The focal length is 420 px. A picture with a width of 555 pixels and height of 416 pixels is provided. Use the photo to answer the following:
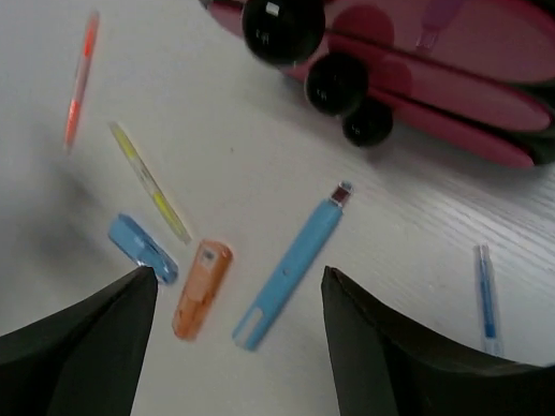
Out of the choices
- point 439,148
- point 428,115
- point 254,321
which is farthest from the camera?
point 254,321

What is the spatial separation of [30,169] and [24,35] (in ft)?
0.58

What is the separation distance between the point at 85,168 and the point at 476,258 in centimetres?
36.9

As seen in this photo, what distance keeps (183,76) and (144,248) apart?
0.16 meters

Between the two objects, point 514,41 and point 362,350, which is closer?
point 362,350

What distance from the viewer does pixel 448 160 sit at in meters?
0.27

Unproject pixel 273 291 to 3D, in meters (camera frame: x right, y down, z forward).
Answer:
(-0.003, 0.060, 0.301)

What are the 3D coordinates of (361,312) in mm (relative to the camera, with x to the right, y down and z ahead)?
(20, 25, 100)

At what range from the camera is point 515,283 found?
0.24 metres

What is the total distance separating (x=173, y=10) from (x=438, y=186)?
0.953 ft

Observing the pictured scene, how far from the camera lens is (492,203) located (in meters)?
0.25

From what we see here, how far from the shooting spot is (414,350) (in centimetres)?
7.8

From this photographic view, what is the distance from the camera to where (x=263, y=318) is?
301mm

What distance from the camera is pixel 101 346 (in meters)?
0.09

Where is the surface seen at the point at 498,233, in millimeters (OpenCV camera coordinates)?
(129, 15, 250)

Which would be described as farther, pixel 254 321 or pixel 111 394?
pixel 254 321

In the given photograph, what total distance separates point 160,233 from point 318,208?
0.499 feet

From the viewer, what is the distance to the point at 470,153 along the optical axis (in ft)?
0.86

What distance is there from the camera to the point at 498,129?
0.669ft

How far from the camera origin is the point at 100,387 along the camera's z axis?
9.3 cm

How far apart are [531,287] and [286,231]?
0.16 m

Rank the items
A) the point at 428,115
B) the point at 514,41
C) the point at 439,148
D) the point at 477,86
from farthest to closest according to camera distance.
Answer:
the point at 439,148 > the point at 428,115 > the point at 477,86 > the point at 514,41

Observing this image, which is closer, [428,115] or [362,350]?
[362,350]
